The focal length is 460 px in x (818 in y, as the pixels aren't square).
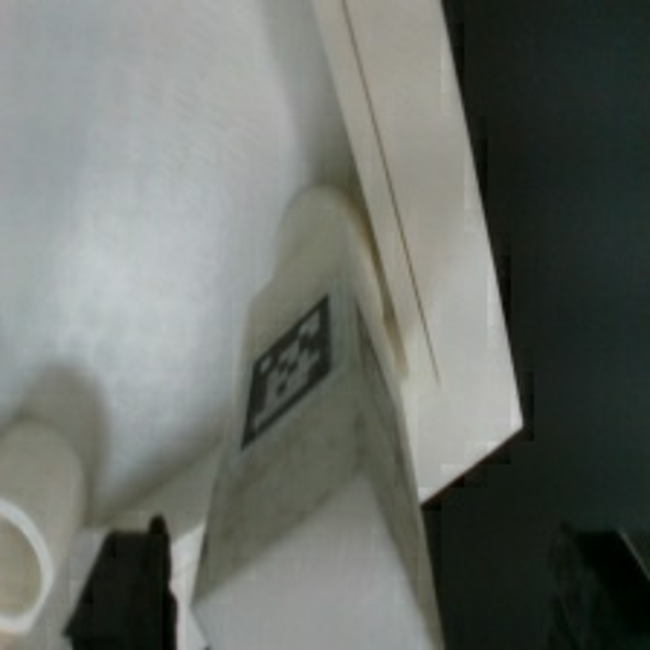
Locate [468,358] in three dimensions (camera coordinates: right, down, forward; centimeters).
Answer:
(4.1, 0.6, 13.6)

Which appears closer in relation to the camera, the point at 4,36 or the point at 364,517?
the point at 364,517

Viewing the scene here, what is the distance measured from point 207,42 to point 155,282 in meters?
0.049

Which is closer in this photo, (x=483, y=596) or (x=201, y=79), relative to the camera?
(x=201, y=79)

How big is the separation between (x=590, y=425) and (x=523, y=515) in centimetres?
3.2

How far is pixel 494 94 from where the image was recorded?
0.474 ft

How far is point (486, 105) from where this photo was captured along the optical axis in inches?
5.73

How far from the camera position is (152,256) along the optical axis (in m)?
0.153

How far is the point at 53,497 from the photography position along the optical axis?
0.155 meters

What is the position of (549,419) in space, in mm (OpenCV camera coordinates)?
(84, 21, 176)

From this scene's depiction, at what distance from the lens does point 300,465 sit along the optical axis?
0.073 meters

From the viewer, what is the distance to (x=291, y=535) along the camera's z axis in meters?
0.066

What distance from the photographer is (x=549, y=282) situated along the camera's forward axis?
0.162 meters

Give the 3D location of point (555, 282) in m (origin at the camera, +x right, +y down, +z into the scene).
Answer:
(0.079, -0.007, 0.162)

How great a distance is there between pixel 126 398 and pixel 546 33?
6.16 inches

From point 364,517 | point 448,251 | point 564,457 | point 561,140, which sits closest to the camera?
point 364,517

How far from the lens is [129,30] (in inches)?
5.33

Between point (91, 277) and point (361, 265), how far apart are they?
9.4 centimetres

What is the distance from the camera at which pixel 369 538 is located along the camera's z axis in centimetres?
6.7

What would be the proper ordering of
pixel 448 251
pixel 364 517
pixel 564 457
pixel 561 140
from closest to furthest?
pixel 364 517
pixel 448 251
pixel 561 140
pixel 564 457

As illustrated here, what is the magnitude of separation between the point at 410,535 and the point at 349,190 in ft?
0.272

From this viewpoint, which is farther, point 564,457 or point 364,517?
point 564,457
